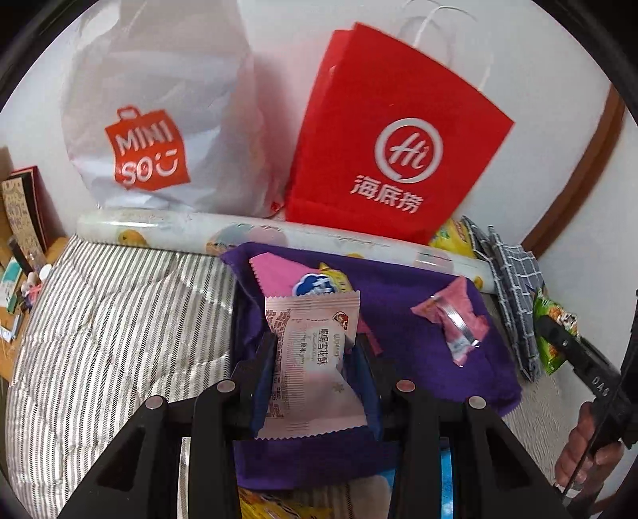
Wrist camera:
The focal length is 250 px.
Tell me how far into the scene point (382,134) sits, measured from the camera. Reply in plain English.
Looking through the camera, point (382,134) is about 22.6 centimetres away.

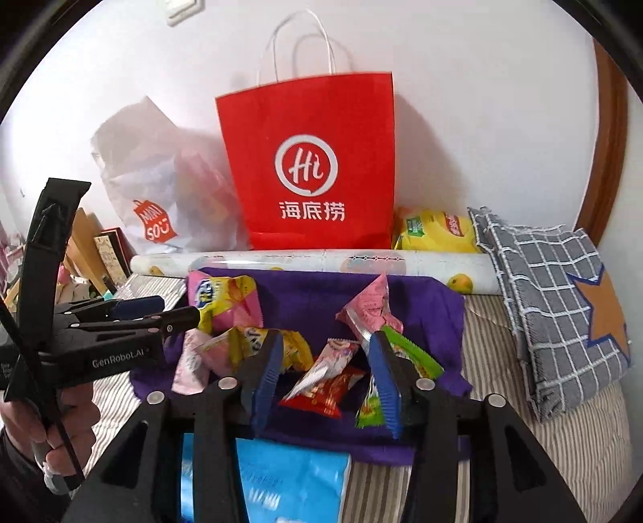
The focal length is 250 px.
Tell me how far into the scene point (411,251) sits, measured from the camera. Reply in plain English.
Looking through the camera, point (411,251) is about 31.9 centimetres away.

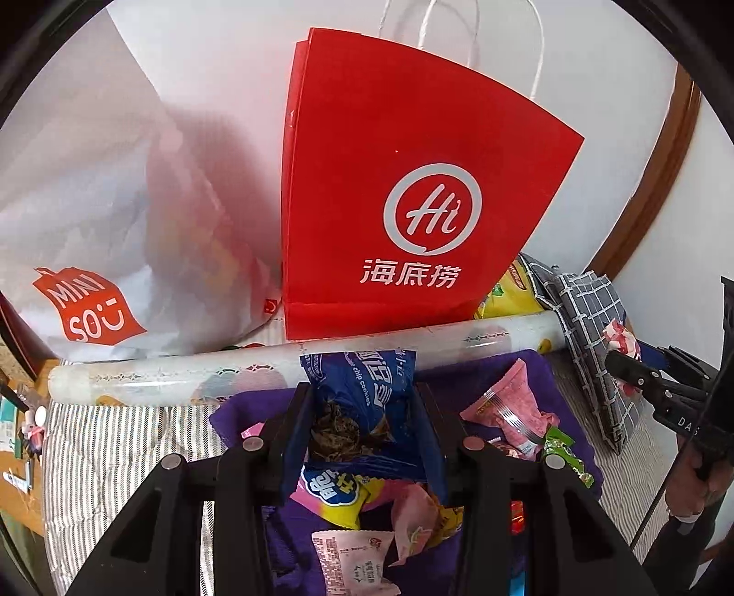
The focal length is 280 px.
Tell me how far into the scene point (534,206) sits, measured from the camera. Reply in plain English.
Looking through the camera, point (534,206) is about 20.6 centimetres away.

